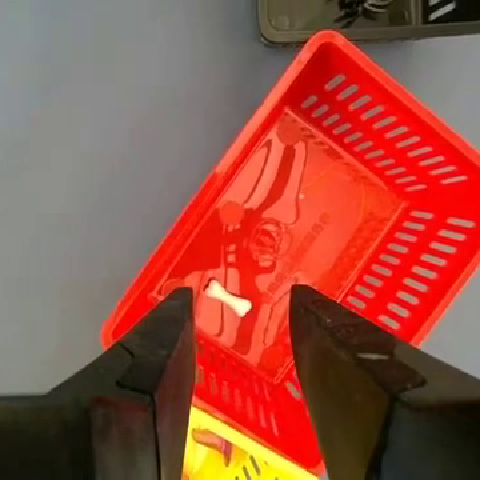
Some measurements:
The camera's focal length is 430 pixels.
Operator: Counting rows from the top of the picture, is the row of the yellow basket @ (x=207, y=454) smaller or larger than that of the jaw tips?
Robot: Larger
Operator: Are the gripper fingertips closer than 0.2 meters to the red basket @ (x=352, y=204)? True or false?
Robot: True
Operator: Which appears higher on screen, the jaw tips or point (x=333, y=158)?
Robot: Point (x=333, y=158)
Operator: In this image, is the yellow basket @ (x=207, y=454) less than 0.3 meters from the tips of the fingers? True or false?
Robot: True
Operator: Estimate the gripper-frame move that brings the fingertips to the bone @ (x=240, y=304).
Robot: Right by 0.011 meters / down by 0.055 meters / forward by 0.103 meters
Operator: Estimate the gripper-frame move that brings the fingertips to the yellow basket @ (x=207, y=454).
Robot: Left by 0.006 meters / down by 0.135 meters / forward by 0.082 meters
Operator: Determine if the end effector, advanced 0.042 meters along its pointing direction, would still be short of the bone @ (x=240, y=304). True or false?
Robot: True
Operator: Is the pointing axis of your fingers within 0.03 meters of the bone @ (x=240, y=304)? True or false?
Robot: False
